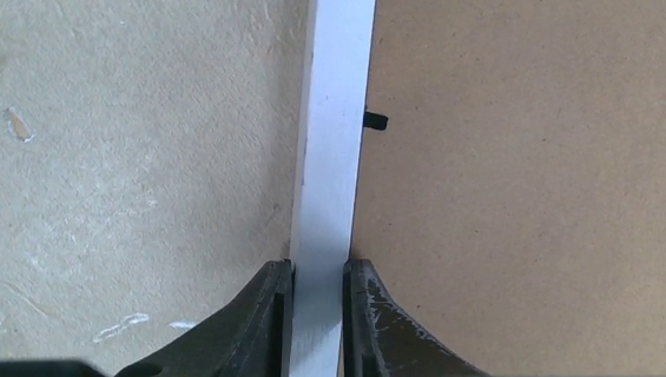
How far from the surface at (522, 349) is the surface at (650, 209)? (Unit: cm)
The vector from the surface at (650, 209) to the surface at (522, 349) has a length of 6 centimeters.
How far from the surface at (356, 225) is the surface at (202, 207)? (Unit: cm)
The vector from the surface at (202, 207) to the surface at (356, 225) has a length of 5 centimeters.
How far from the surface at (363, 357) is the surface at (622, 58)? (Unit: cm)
The vector from the surface at (622, 58) to the surface at (363, 357) has a length of 13 centimeters.
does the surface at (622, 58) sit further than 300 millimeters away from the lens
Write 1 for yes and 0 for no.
0
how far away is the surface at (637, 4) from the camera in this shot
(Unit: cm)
The surface at (637, 4) is at a depth of 15 centimeters.
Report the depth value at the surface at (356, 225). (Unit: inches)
The surface at (356, 225) is at a depth of 6 inches.
